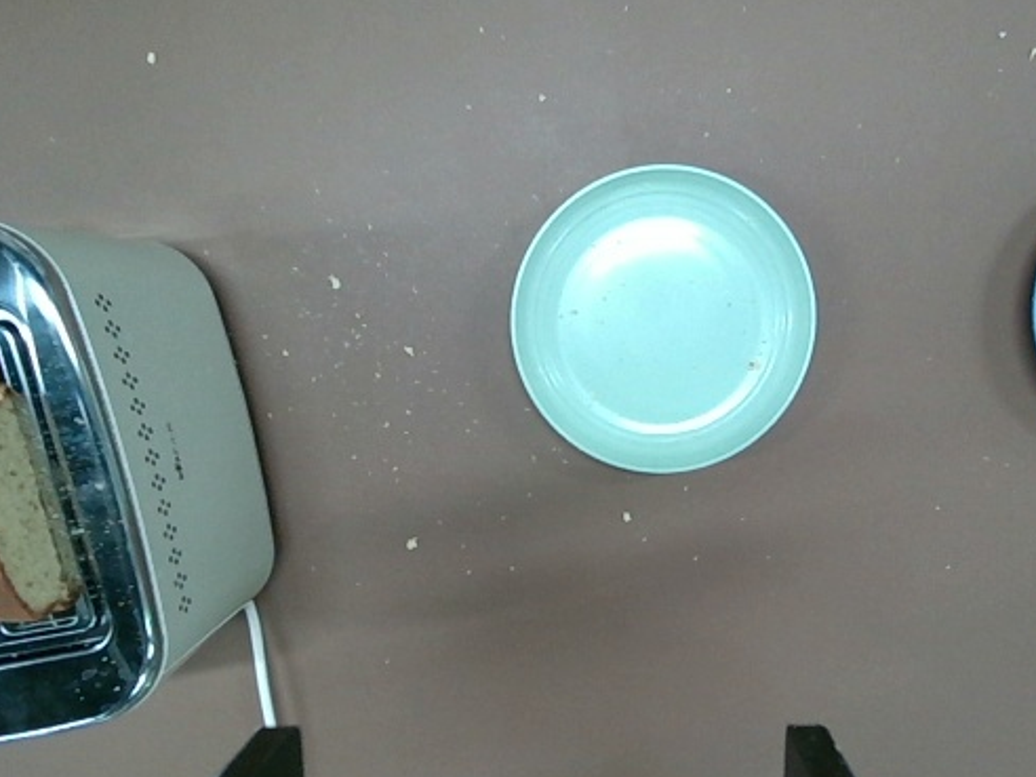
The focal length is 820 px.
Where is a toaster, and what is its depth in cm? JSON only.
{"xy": [102, 329], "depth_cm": 38.4}
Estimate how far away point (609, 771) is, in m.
0.60
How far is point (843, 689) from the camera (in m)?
0.59
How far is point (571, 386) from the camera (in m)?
0.54
